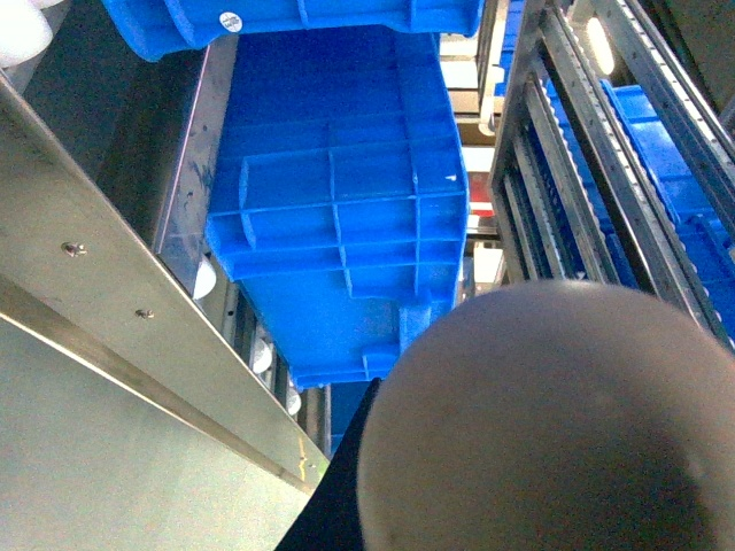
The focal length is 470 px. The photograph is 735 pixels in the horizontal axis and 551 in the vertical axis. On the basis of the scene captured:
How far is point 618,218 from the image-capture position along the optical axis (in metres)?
0.75

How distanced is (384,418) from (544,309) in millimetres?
33

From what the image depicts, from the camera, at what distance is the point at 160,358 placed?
0.904 feet

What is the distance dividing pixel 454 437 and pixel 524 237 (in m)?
1.11

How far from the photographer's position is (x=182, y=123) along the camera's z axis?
230 millimetres

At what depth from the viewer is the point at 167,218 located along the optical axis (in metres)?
0.20

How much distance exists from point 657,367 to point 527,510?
29mm

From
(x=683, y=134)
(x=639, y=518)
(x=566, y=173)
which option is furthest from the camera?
(x=566, y=173)

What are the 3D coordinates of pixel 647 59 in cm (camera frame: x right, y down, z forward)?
(36.3, -30.7, 62.4)

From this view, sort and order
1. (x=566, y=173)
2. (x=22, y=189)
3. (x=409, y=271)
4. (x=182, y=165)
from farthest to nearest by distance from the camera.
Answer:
(x=566, y=173) → (x=409, y=271) → (x=182, y=165) → (x=22, y=189)

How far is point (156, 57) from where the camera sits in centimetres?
22.0

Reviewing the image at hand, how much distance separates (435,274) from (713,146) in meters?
0.42

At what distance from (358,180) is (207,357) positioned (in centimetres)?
14.0

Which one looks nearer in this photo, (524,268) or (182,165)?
(182,165)

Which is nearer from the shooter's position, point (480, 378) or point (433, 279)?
point (480, 378)

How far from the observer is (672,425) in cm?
6.5

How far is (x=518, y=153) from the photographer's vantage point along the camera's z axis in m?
1.07

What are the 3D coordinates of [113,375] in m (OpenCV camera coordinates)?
(-0.168, 0.057, 0.291)

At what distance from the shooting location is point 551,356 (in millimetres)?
73

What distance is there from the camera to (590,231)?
2.845 feet

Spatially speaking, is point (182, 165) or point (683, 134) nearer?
point (182, 165)

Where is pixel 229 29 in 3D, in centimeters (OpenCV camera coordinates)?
(-7.0, -12.0, 21.6)

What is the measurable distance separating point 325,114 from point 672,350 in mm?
276
